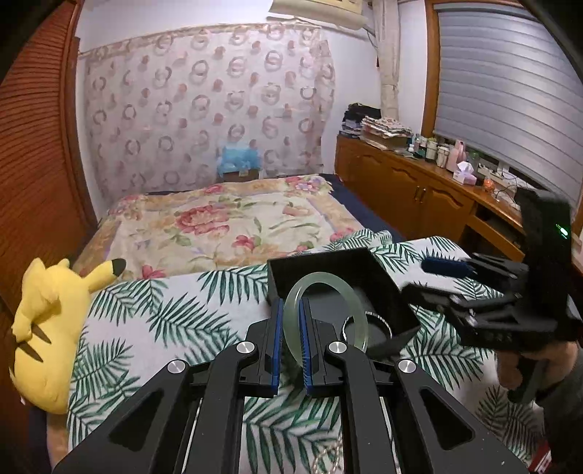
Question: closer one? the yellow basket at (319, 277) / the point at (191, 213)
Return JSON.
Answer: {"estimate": null}

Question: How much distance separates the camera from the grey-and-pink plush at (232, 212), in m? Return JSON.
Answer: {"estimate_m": null}

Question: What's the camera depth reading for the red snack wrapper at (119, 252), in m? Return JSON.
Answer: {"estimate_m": null}

Question: Is the point at (402, 100) set back farther from the camera than the box at (364, 277)? Return JSON.
Answer: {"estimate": true}

